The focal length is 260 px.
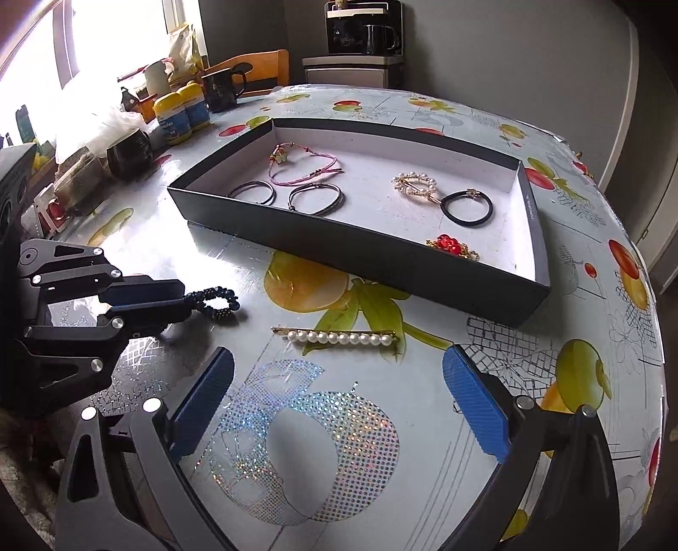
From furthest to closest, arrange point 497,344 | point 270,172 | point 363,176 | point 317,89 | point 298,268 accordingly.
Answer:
point 317,89 > point 270,172 > point 363,176 > point 298,268 > point 497,344

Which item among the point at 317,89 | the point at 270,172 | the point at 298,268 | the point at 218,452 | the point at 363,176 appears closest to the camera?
the point at 218,452

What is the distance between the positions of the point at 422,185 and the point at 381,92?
17.91 inches

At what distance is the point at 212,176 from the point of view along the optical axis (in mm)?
236

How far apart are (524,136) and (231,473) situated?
0.615 meters

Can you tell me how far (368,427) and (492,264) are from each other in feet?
0.444

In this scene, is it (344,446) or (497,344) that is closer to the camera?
(344,446)

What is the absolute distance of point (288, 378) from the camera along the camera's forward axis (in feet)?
0.416

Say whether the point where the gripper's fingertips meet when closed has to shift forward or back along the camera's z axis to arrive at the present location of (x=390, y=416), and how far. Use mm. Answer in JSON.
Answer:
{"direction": "back", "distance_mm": 18}

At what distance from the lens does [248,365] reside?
0.434ft

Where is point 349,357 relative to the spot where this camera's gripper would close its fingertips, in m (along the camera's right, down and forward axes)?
(0.006, 0.005, 0.004)

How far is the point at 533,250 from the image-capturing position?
0.132 metres

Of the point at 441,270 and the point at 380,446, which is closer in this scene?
the point at 380,446

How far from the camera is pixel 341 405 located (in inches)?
4.59

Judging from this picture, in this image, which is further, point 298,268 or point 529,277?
point 298,268

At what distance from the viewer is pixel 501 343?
0.418 feet

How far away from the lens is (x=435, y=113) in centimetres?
39.3

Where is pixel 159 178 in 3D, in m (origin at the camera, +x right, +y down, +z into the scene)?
(-0.267, -0.152, 0.309)

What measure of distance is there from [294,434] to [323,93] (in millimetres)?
671

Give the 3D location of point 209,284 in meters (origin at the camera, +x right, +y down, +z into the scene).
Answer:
(-0.090, 0.005, 0.170)

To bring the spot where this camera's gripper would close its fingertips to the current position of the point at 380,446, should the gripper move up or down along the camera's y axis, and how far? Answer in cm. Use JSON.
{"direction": "down", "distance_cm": 4.2}

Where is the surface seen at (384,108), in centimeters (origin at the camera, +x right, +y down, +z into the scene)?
(9.0, -31.7, 40.7)

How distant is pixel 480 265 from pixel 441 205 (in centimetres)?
10.4

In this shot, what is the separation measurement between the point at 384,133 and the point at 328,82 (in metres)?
1.005

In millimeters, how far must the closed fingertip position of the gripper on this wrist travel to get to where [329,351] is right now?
8

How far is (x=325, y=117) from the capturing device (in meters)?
0.382

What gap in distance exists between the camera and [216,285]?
0.557 feet
